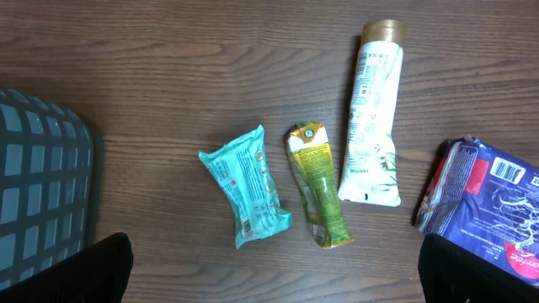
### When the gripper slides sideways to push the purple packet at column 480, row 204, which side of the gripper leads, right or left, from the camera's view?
right

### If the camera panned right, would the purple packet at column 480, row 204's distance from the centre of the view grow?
no

